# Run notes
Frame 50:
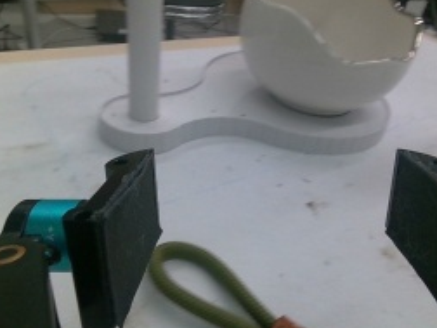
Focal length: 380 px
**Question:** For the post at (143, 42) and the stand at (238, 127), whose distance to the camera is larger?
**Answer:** Looks like the stand.

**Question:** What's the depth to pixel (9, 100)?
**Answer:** Its depth is about 11.2 in.

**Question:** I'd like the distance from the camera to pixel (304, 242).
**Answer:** It's 8.0 in away.

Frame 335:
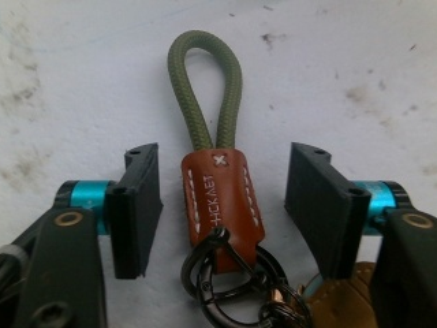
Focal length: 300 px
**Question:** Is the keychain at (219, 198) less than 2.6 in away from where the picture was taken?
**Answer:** nope

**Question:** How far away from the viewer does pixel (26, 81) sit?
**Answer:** The camera is 5.1 in from pixel (26, 81).

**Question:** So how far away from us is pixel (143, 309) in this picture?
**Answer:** I'd estimate 3.5 in.

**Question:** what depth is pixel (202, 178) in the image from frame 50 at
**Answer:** Estimated at 9.4 in.

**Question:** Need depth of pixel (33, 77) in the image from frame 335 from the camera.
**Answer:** Close to 5.1 in.

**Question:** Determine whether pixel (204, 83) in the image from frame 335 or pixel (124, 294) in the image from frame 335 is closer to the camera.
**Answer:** Should be pixel (124, 294) in the image from frame 335.

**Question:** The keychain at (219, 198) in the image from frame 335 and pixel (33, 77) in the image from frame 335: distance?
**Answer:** roughly 4.2 in

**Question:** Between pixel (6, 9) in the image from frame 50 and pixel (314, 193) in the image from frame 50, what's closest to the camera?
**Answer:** That would be pixel (314, 193) in the image from frame 50.

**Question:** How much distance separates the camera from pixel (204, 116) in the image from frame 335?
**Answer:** Maybe 5.0 in.

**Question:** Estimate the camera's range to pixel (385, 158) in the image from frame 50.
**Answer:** Roughly 11.3 in.

